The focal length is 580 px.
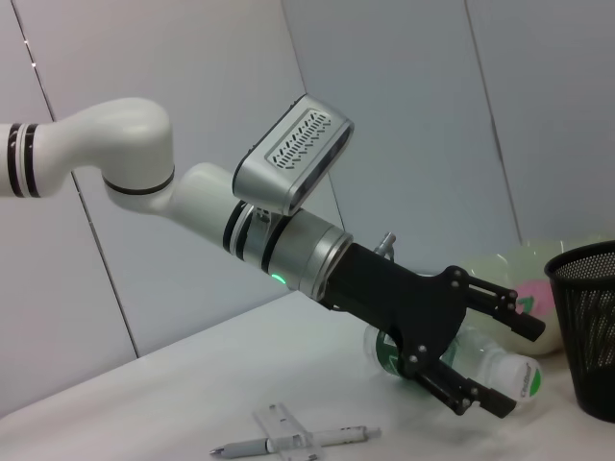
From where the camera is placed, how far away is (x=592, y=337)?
385 millimetres

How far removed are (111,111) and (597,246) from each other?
36.6 centimetres

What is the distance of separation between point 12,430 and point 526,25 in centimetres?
74.4

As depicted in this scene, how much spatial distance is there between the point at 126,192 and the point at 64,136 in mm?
57

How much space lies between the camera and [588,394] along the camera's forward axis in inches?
15.85

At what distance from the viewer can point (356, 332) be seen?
0.711 metres

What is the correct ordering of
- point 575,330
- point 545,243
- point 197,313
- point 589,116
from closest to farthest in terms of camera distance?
point 575,330 < point 589,116 < point 545,243 < point 197,313

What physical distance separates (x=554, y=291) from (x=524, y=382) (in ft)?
0.223

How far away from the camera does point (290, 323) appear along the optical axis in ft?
2.720

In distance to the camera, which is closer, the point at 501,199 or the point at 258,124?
the point at 501,199

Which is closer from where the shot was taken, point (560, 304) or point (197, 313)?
point (560, 304)

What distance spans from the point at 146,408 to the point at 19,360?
259 millimetres

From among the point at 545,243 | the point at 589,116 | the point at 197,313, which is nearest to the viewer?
the point at 589,116

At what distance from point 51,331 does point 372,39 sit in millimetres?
605

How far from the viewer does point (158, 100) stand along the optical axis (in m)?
0.886

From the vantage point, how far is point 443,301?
39.6 centimetres

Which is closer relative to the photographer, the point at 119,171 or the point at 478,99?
the point at 119,171

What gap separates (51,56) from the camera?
0.819 meters

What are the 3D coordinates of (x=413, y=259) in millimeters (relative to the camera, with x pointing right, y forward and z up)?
(154, 896, -43)

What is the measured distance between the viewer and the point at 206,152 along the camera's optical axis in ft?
3.020

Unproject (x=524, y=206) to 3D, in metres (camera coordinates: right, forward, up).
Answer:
(0.244, 0.679, 0.029)

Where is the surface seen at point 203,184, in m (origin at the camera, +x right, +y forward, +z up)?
(-0.083, 0.436, 0.035)

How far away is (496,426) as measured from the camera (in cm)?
42.7
